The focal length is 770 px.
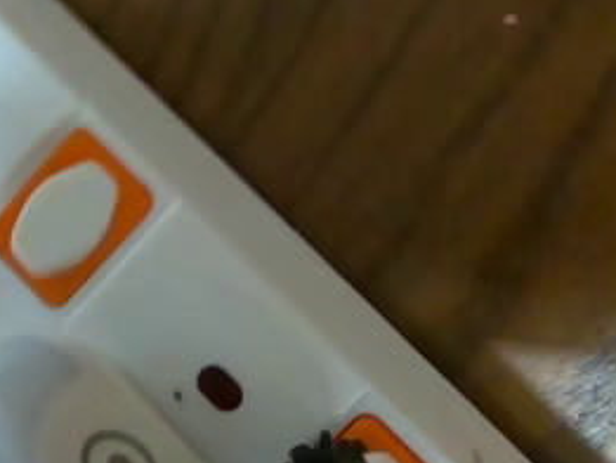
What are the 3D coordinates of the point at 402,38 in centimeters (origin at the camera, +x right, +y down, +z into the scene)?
(1.3, -2.7, 10.9)

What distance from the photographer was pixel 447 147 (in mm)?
110

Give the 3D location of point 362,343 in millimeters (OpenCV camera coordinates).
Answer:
(8, 16, 108)

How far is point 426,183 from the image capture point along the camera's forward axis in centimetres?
11.2

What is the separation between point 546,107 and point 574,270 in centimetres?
2.3

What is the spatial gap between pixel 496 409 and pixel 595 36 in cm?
5.5

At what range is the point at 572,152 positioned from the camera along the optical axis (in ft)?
0.341

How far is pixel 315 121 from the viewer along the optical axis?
4.57 inches

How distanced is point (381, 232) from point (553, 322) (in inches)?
1.10

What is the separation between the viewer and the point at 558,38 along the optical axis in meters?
0.101

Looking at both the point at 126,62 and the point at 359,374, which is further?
the point at 126,62

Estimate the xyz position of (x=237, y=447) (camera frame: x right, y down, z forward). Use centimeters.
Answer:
(-1.0, 2.9, 10.2)

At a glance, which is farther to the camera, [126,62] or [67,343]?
[126,62]

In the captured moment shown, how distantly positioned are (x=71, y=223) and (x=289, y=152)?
3.4 centimetres

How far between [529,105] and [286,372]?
0.049 metres

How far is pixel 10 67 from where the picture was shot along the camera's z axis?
4.22 inches

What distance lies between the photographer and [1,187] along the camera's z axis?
107mm

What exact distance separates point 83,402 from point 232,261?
28 mm

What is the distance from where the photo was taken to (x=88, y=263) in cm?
10.5

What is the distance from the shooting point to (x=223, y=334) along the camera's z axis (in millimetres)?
104
